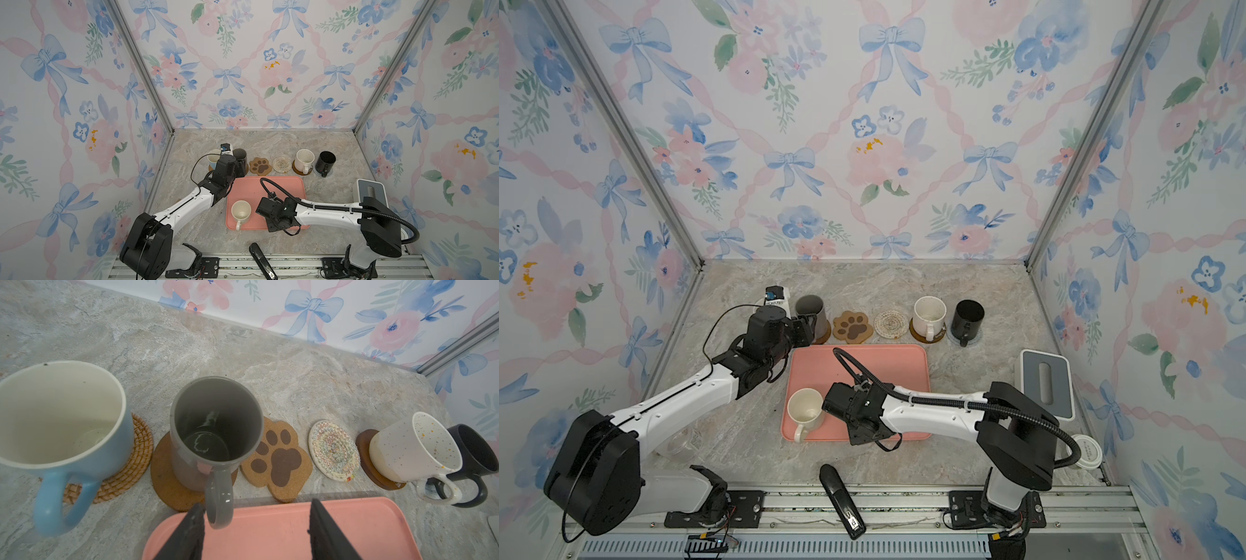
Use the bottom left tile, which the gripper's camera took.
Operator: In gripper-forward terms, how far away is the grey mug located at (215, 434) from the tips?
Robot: 16.1 cm
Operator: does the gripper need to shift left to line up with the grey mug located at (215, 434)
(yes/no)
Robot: yes
